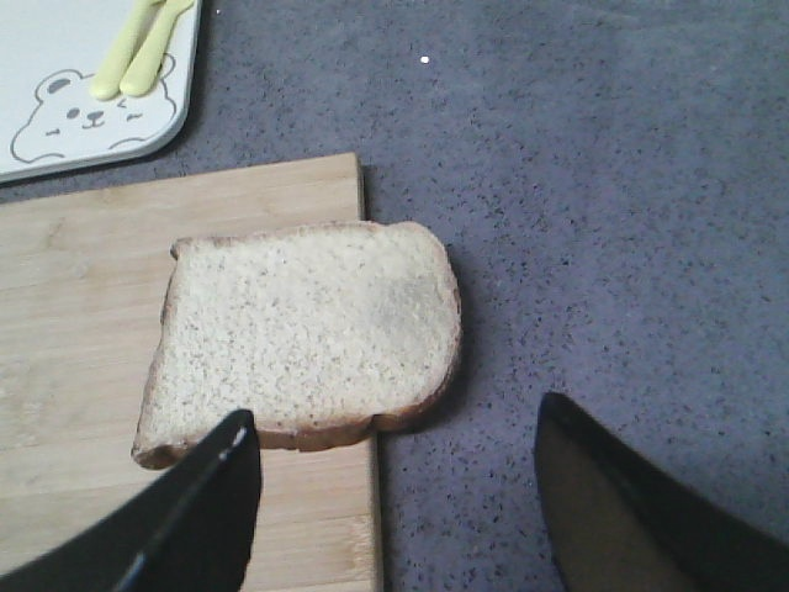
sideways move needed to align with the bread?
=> Roughly 34 mm left for the bread.
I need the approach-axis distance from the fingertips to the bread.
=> About 147 mm, forward only.
